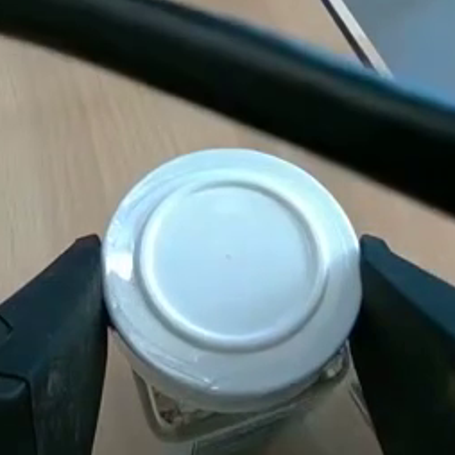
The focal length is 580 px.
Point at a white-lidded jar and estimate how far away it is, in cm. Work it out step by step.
Pixel: (235, 269)
Edges: (214, 148), (252, 414)
Span in pixels = √((252 - 214)² + (414 - 148)²) = 269 px
Real span ≈ 4.4 cm
Depth = focal length · real span / span in pixels = 580 · 4.4 / 269 = 9.5 cm
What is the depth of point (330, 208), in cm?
9.9
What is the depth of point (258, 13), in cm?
27.8
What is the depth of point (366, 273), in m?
0.091
